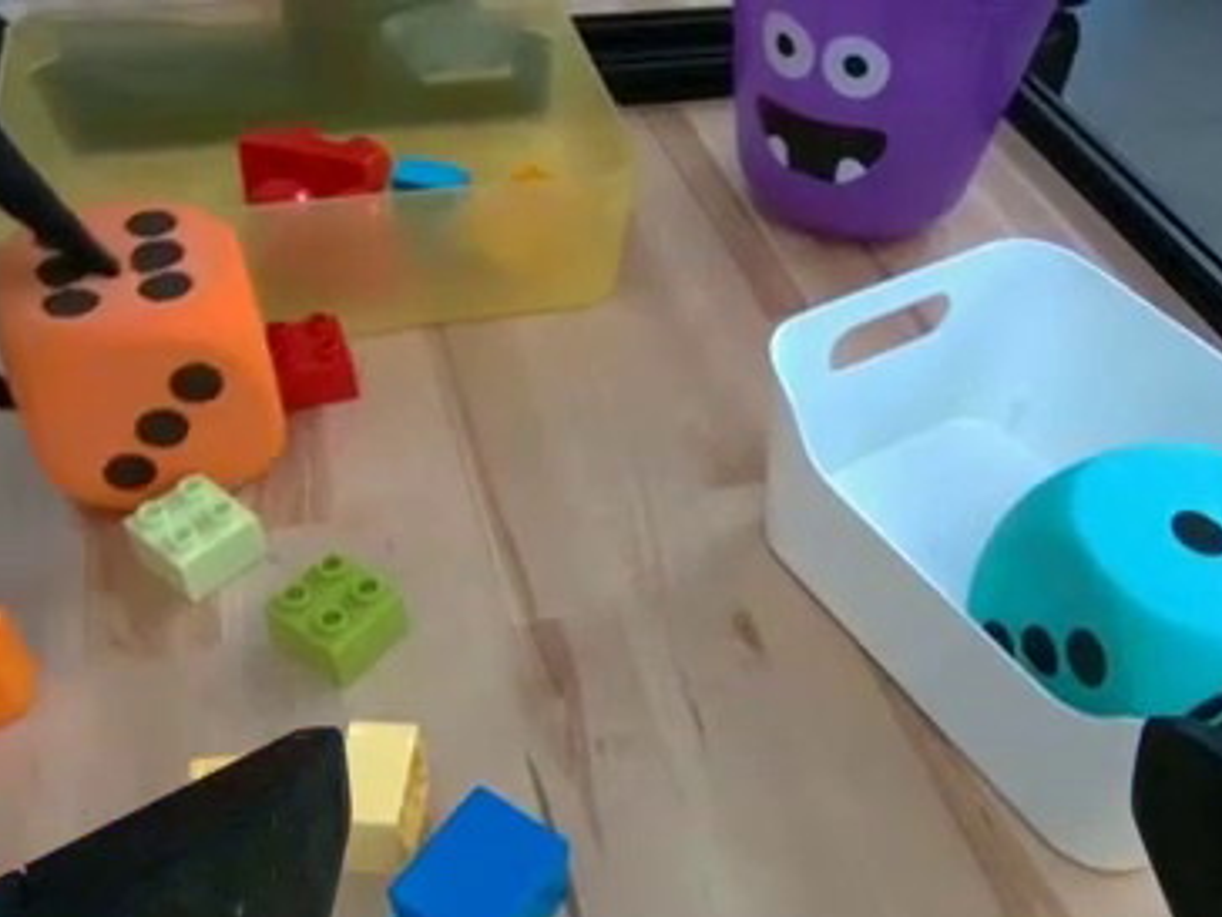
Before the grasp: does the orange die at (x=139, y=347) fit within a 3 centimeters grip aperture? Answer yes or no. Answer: no
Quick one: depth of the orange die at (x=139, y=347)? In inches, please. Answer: 13.4 inches
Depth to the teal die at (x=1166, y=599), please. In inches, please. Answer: 11.3 inches
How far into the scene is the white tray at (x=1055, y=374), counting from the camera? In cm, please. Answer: 42.2 centimeters
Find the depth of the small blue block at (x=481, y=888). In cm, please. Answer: 27.9 centimeters
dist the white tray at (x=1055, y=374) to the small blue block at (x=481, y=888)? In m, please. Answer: 0.292 meters
